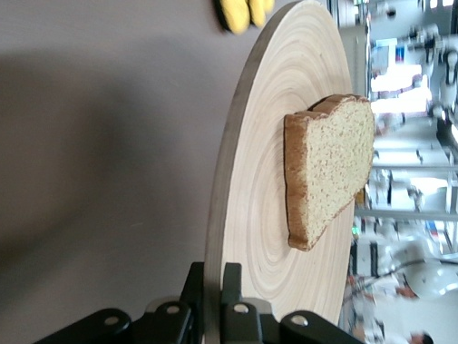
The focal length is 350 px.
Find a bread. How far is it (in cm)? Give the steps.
Location: (327, 139)
Endpoints: (329, 97), (329, 223)
Apparent size = 223 - 97 = 126 px
Real size ≈ 11.2 cm
Distance from the camera = focal length * real size / apparent size = 350 * 11.2 / 126 = 31.1 cm
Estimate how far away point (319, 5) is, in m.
0.243
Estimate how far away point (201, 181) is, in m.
0.407
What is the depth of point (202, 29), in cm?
40.5
